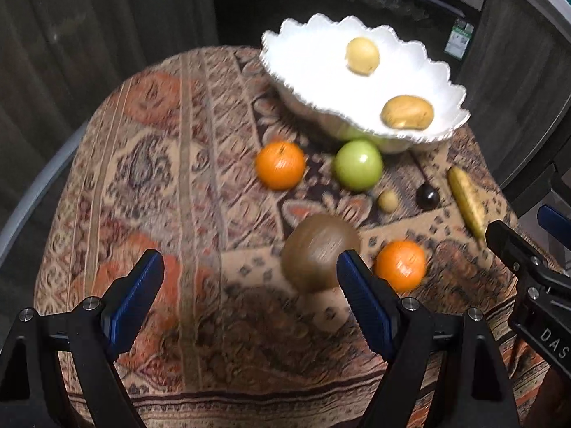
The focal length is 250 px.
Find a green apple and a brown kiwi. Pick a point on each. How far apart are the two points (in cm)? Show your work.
Green apple: pixel (357, 165), depth: about 21.6 cm
Brown kiwi: pixel (317, 253), depth: about 16.8 cm
Gap in the image plane: about 8.3 cm
Depth gap = 21.6 - 16.8 = 4.8 cm
Distance = sqrt(gap in the image plane^2 + depth gap^2) = sqrt(8.3^2 + 4.8^2) = 9.6 cm
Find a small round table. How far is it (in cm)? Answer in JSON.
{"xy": [150, 193], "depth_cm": 24.9}
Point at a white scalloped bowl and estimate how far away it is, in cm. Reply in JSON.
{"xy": [295, 70], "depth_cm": 31.8}
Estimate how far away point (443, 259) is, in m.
0.190
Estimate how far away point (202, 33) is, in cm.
59.2
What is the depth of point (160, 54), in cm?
51.1
